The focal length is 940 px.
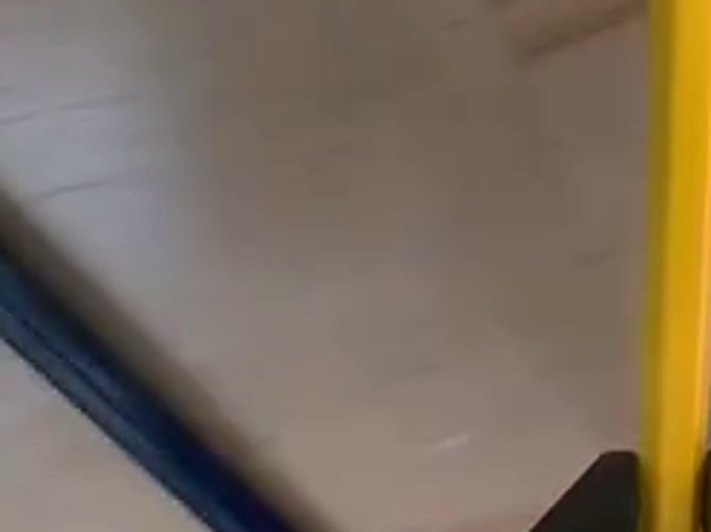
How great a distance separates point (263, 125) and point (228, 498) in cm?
4.9

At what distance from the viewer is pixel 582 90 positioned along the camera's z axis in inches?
3.69

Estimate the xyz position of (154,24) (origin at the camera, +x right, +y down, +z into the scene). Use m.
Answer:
(-0.019, -0.023, 0.100)

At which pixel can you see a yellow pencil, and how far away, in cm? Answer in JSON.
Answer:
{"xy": [683, 153], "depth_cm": 8.4}

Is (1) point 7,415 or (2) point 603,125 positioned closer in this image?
(2) point 603,125

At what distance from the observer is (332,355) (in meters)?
0.11

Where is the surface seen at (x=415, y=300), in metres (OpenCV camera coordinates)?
(0.007, 0.004, 0.108)

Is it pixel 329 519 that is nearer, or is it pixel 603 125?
pixel 603 125

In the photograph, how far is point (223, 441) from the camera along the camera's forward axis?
122 millimetres

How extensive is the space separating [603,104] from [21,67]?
0.192 feet

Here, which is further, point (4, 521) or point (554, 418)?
point (4, 521)

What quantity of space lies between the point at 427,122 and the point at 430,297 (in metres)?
0.02

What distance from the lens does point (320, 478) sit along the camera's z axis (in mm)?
122

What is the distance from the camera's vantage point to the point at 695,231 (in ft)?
0.28

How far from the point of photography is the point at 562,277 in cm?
10.3

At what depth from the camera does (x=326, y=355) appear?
113 millimetres

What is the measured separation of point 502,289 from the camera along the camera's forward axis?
0.10 m

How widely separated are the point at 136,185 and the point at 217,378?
0.03 m
